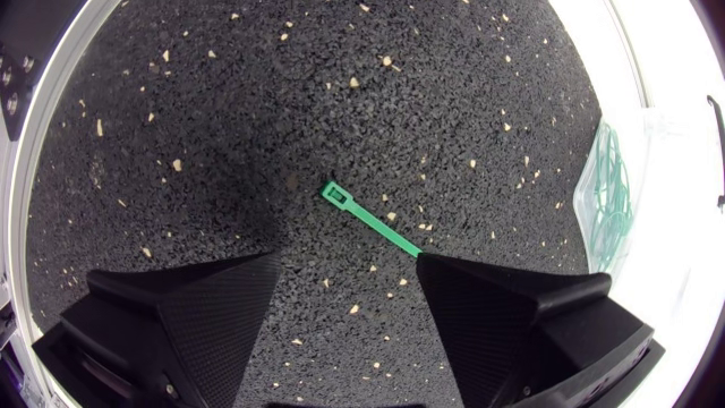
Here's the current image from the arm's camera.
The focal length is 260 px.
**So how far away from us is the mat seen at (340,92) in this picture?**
4.6 in.

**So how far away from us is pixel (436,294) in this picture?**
3.3 in.

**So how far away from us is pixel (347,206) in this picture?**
4.9 in.

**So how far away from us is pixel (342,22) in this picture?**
4.3 in.

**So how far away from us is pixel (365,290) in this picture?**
5.5 in.

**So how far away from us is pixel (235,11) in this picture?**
3.8 in.

